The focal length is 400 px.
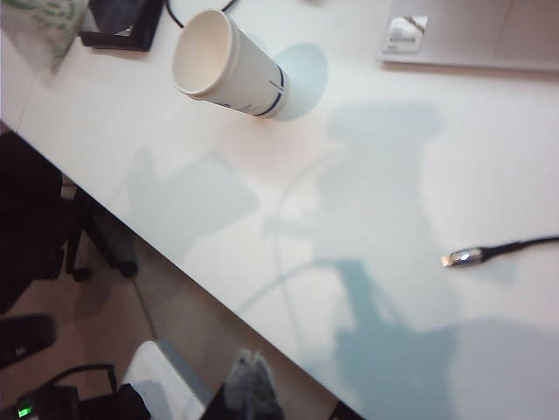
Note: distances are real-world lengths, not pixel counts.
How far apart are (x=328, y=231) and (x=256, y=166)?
0.356 feet

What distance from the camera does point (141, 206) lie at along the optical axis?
0.51m

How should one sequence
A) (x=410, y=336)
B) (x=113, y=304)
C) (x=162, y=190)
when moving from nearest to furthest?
(x=410, y=336), (x=162, y=190), (x=113, y=304)

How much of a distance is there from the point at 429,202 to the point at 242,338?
1.16 meters

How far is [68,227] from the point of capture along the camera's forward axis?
1.47m

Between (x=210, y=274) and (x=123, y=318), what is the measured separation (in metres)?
1.54

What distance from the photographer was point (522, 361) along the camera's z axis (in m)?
0.25

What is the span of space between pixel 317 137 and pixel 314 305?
150 millimetres

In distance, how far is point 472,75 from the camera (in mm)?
290

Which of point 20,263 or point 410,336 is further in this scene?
point 20,263

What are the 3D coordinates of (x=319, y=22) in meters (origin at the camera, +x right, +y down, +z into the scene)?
(0.033, -0.177, 0.380)

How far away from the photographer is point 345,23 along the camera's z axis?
363 mm

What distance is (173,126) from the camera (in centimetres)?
49.1

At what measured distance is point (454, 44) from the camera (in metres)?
0.29

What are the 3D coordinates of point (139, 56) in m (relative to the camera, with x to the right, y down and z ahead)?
(-0.203, -0.212, 0.558)

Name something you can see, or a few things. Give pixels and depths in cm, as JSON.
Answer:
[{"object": "plug", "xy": [462, 255], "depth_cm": 27.3}]

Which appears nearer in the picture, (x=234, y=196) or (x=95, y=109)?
(x=234, y=196)

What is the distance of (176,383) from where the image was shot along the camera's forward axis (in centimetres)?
43.4
